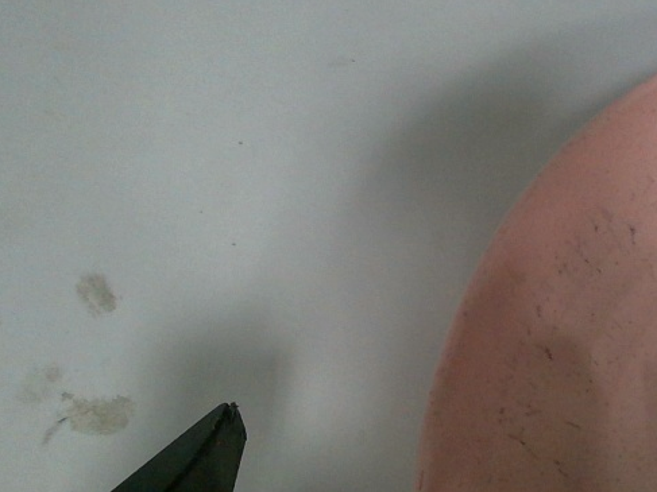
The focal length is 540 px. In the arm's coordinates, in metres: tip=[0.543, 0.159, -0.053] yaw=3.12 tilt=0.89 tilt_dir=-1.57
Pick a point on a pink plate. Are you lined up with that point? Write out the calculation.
Pink plate: at (645, 344)
Where the gripper would land if it went straight down: (442, 421)
Error right in the image ≈ 0.044 m
Error up in the image ≈ 0.016 m
Image right, in the arm's axes = (cos(yaw), sin(yaw)) = (cos(3.12), sin(3.12)) = (-1.000, 0.022)
Image up, in the arm's axes = (-sin(yaw), cos(yaw)) = (-0.022, -1.000)
Move = error right × image right + error up × image up = 0.044 × (-1.000, 0.022) + 0.016 × (-0.022, -1.000) = (-0.044, -0.015) m
Target = tip + move = (0.543, 0.159) + (-0.044, -0.015) = (0.499, 0.144) m
Length of the move = √((-0.044)² + (-0.015)²) = 0.046 m
Lined up (within 0.02 m)? 0.046 ≥ 0.02, so no
